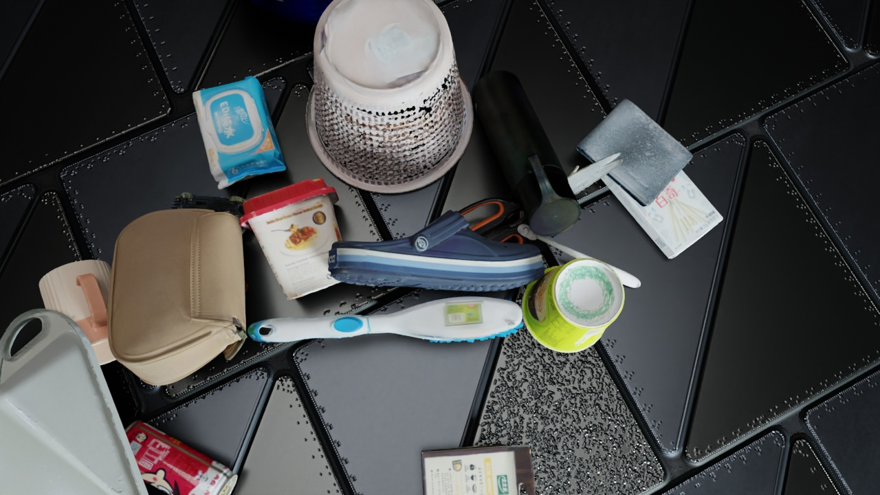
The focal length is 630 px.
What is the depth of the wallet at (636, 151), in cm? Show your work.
Opposite edges: (600, 122), (670, 182)
Actual size across the line of sight: about 12.0 cm
Apparent size = sqrt((670 - 600)^2 + (182 - 122)^2) = 92 px
Depth = focal length * actual size / apparent size = 630 * 12.0 / 92 = 82.2 cm
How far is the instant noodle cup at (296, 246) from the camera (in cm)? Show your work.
Opposite edges: (281, 187), (318, 291)
Actual size across the line of sight: about 13.3 cm
Apparent size = sqrt((318 - 281)^2 + (291 - 187)^2) = 110 px
Depth = focal length * actual size / apparent size = 630 * 13.3 / 110 = 76.2 cm
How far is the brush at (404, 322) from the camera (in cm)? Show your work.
Opposite edges: (252, 324), (523, 320)
Actual size across the line of sight: about 31.9 cm
Apparent size = sqrt((523 - 252)^2 + (324 - 320)^2) = 271 px
Depth = focal length * actual size / apparent size = 630 * 31.9 / 271 = 74.2 cm
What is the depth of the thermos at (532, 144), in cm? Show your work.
Opposite edges: (485, 76), (563, 232)
Actual size across the line of sight: about 20.9 cm
Apparent size = sqrt((563 - 485)^2 + (232 - 76)^2) = 174 px
Depth = focal length * actual size / apparent size = 630 * 20.9 / 174 = 75.7 cm
